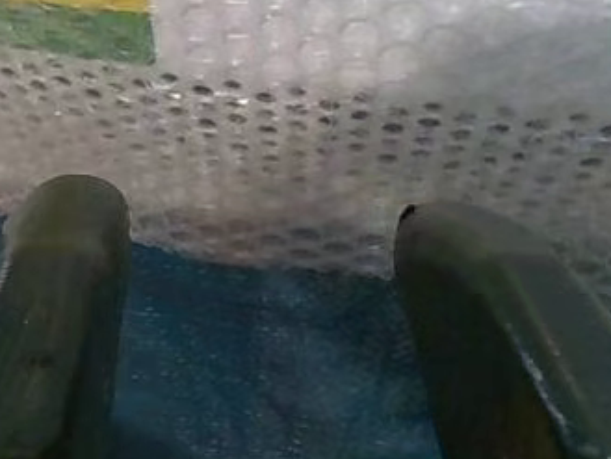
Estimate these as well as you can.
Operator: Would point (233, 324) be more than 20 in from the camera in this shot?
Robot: No.
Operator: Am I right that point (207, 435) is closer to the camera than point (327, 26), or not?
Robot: No.
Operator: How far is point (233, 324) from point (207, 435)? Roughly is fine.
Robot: Roughly 3 in.
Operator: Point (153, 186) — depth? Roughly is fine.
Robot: Roughly 8 in.
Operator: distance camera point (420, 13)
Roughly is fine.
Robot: Roughly 6 in.
